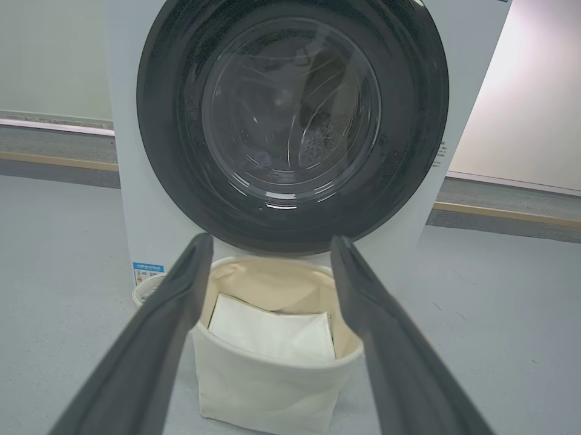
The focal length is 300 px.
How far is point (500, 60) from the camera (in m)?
1.25
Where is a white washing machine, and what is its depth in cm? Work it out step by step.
Pixel: (292, 100)
Endpoints: (117, 146), (456, 146)
Size in pixels = 456 - 117 = 339 px
Physical size ≈ 59.3 cm
Distance from the camera = focal length * physical size / size in pixels = 300 * 59.3 / 339 = 52.5 cm
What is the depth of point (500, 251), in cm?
116.8
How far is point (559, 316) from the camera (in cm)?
85.5
